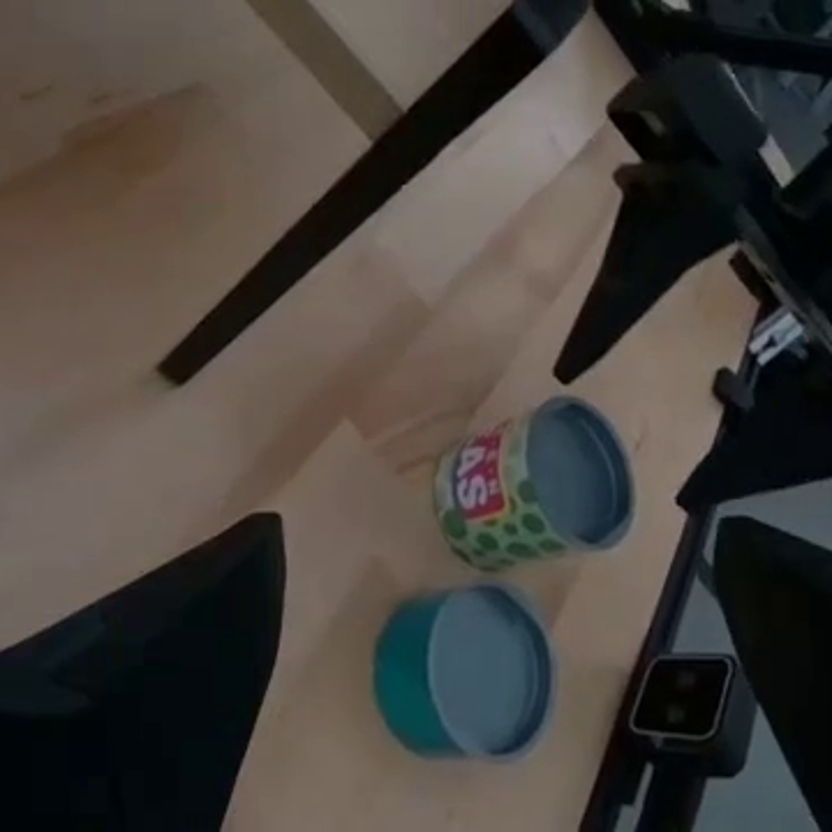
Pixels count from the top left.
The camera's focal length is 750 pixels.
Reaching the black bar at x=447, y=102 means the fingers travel 1 cm left, 6 cm up and 6 cm forward.
